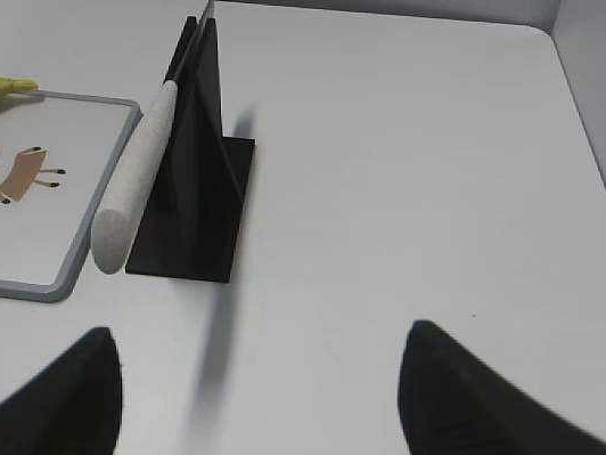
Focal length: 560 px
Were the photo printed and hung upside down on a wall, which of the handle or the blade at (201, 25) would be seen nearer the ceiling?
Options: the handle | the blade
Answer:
the handle
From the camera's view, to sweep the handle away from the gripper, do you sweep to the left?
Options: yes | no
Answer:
yes
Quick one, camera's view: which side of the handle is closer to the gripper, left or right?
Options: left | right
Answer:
right
